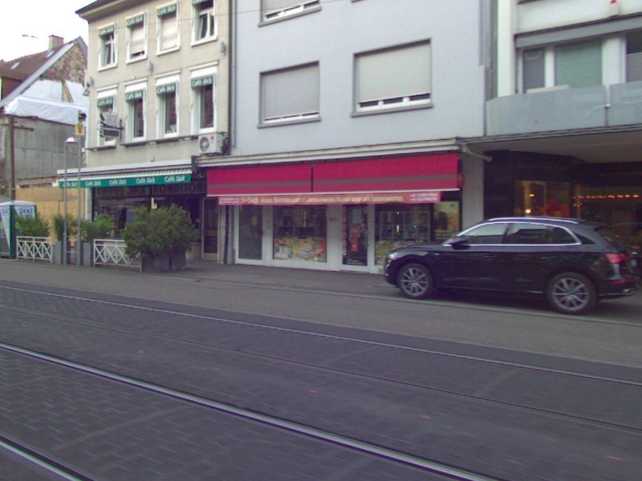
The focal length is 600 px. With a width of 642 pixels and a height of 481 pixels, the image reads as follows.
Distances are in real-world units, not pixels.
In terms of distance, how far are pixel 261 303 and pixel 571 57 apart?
995 cm

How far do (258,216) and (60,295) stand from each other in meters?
9.60

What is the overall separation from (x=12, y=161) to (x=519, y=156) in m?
24.3

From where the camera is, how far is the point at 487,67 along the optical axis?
16.1m

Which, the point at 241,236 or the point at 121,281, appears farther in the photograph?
the point at 241,236

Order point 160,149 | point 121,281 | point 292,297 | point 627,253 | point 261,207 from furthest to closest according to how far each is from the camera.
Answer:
point 160,149, point 261,207, point 121,281, point 292,297, point 627,253

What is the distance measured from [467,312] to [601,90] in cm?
627

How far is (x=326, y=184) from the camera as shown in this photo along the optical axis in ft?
55.2

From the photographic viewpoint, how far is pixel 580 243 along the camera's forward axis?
36.9ft

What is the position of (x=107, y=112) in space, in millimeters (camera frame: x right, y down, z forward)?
(-8722, -5089, 23251)

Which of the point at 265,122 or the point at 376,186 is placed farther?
the point at 265,122

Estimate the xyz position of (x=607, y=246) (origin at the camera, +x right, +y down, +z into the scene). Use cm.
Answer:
(480, 6, 1110)

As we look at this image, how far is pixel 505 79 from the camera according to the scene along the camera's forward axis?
15.7m

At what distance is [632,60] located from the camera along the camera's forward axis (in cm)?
1483

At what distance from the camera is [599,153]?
16034 millimetres

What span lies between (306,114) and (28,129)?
19.8 metres

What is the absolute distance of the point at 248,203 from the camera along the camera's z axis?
1835cm

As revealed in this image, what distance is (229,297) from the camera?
494 inches

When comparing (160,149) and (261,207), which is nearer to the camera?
(261,207)

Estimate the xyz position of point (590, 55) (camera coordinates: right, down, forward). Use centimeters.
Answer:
(638, -435, 1526)

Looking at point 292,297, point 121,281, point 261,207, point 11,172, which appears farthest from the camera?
point 11,172

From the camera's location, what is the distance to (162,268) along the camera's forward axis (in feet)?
58.4

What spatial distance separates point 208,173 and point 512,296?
10.7 meters
